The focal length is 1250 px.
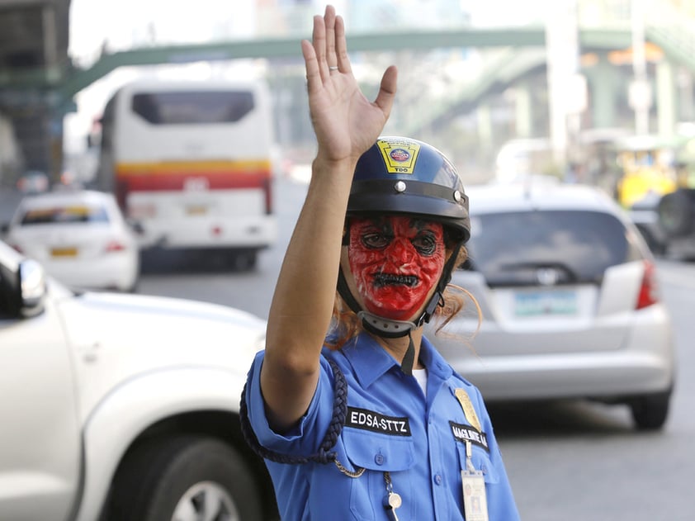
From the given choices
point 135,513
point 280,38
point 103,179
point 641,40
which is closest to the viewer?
point 135,513

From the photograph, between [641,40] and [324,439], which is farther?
[641,40]

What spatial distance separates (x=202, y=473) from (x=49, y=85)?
2735 inches

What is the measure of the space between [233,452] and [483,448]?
8.65 feet

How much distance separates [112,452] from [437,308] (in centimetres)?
230

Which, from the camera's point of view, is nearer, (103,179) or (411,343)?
(411,343)

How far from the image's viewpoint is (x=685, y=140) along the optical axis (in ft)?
131

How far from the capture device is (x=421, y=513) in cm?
210

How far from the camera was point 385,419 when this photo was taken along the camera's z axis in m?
2.16

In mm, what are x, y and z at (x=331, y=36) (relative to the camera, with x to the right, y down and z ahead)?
(-24, -339, 1894)

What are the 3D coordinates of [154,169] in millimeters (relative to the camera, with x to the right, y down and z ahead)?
(-3272, -1541, 21219)

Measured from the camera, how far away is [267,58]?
7575 centimetres

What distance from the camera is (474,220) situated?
7.89 metres

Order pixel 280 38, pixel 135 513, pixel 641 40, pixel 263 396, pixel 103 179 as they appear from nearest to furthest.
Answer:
1. pixel 263 396
2. pixel 135 513
3. pixel 103 179
4. pixel 641 40
5. pixel 280 38

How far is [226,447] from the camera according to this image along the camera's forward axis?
4785 mm

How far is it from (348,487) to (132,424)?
2.64 m

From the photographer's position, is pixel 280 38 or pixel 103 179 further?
pixel 280 38

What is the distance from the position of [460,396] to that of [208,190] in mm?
19245

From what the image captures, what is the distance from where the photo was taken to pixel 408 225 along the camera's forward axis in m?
2.28

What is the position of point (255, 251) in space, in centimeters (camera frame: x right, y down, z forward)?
(-168, -17, 2277)

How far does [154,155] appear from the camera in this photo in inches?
837

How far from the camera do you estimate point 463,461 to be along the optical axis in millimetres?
2201

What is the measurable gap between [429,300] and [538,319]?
5.35 m
